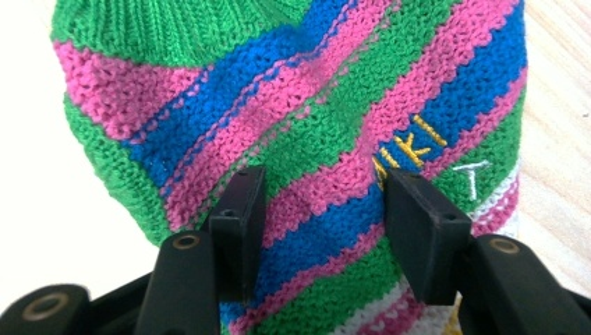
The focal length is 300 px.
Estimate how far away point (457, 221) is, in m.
0.064
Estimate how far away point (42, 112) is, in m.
0.120
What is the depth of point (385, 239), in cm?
9.0
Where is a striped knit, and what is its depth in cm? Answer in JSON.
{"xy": [300, 126], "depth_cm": 8.8}
